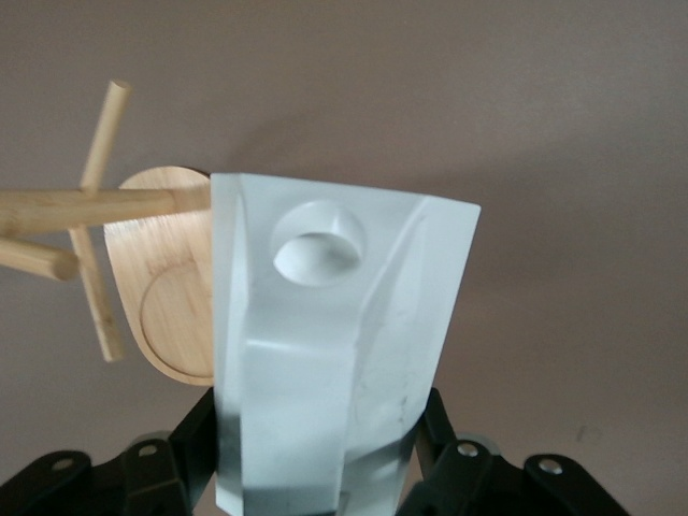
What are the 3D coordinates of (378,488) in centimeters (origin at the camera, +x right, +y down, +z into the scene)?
(1.0, 7.2, 13.2)

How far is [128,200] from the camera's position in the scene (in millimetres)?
306

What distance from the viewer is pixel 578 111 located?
396 millimetres

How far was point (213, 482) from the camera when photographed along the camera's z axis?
44.8cm

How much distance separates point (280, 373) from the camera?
0.10 metres

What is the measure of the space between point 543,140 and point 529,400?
27.1cm

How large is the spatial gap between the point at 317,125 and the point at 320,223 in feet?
1.02

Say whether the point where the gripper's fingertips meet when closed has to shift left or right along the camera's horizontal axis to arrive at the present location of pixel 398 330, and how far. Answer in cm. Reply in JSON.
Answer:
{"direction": "right", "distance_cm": 2.4}

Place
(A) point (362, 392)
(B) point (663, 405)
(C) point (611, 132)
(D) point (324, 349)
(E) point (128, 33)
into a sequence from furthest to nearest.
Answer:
(B) point (663, 405), (C) point (611, 132), (E) point (128, 33), (A) point (362, 392), (D) point (324, 349)

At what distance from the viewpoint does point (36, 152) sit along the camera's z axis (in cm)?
38.9

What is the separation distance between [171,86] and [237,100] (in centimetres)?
6.1

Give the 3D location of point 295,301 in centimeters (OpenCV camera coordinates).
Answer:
(-1.2, 0.9, 9.9)

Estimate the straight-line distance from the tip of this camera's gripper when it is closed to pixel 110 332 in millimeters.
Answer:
151

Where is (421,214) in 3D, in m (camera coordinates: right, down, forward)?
(0.020, -0.013, 0.110)

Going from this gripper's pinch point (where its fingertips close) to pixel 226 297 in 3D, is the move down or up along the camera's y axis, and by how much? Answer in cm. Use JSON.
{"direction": "up", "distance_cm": 5.3}

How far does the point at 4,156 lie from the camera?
38.9 cm

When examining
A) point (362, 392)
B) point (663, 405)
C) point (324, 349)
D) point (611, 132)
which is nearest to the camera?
point (324, 349)

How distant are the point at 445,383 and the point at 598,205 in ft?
0.78

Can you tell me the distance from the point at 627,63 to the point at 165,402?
0.57m

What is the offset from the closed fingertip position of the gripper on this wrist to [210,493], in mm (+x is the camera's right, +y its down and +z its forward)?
(-142, 194, 294)

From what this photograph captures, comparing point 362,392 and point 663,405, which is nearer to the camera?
point 362,392

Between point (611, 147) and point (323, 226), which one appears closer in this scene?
point (323, 226)

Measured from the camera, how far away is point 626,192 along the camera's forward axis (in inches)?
16.19

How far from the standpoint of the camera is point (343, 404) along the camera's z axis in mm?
98

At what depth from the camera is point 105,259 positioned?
40.8cm

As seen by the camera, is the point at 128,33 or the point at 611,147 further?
the point at 611,147

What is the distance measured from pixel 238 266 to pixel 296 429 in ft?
0.14
